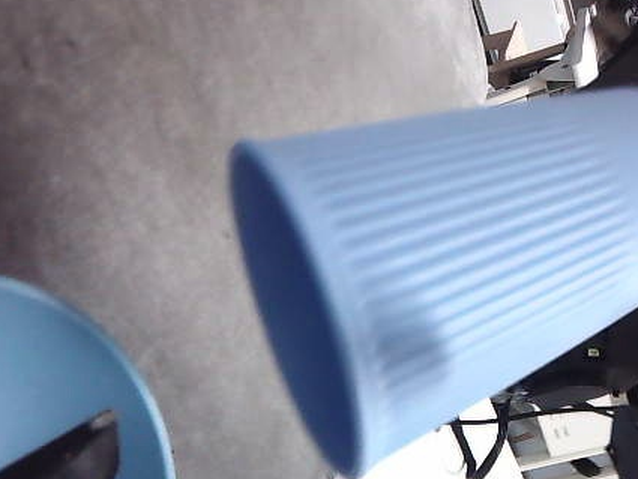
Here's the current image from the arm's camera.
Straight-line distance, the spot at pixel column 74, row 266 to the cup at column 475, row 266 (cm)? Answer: 17.4 centimetres
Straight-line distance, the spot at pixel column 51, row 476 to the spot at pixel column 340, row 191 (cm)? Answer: 6.3 centimetres
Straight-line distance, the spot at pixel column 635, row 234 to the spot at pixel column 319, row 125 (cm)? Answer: 30.5 centimetres
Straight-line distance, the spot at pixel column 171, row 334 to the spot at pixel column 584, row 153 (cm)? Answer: 19.5 centimetres
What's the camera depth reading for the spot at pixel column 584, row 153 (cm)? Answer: 14.4 centimetres
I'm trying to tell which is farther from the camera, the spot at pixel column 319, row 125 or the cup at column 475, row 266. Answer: The spot at pixel column 319, row 125
